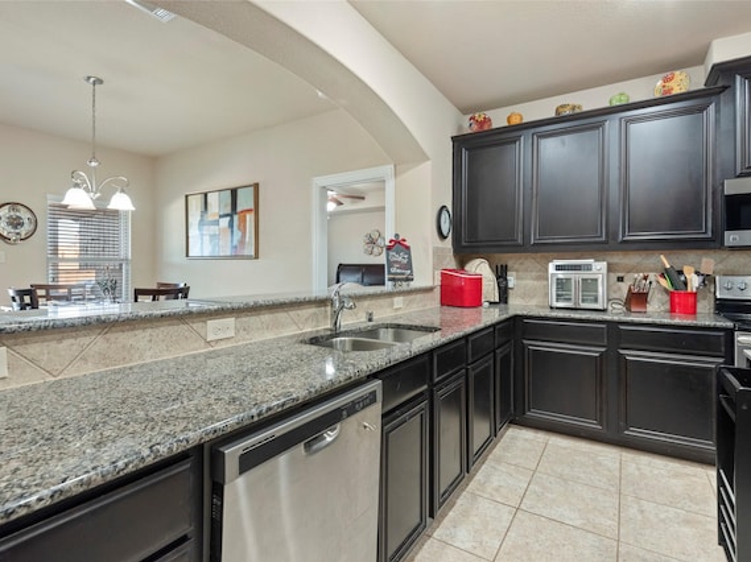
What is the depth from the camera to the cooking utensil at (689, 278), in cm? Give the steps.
Opposite edges: (688, 265), (689, 291)
Real span across the line of sight ≈ 18.6 cm
Span in pixels = √((689 - 688)² + (291 - 265)²) = 26 px
Focal length ≈ 390 px
Depth = focal length × real span / span in pixels = 390 × 18.6 / 26 = 279.0 cm
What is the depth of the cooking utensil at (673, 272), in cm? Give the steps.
Opposite edges: (660, 255), (682, 290)
Real span across the line of sight ≈ 29.3 cm
Span in pixels = √((682 - 660)² + (290 - 255)²) = 41 px
Depth = focal length × real span / span in pixels = 390 × 29.3 / 41 = 278.7 cm
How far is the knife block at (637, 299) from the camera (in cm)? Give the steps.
Opposite edges: (629, 286), (629, 312)
Real span across the line of sight ≈ 18.9 cm
Span in pixels = 312 - 286 = 26 px
Depth = focal length × real span / span in pixels = 390 × 18.9 / 26 = 283.5 cm
